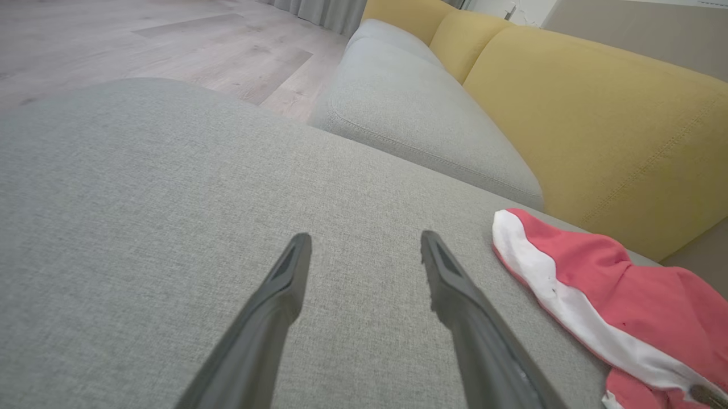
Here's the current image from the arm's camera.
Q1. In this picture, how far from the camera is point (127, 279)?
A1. 14.4 cm.

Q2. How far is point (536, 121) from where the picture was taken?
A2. 81.6 cm.

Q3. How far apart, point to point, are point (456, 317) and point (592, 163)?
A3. 72.5 cm.

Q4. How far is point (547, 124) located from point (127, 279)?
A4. 94.1 cm.

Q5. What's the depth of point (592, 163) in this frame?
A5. 60.1 cm.

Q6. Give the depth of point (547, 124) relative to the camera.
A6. 76.7 cm.

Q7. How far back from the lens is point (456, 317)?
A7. 7.7 cm.

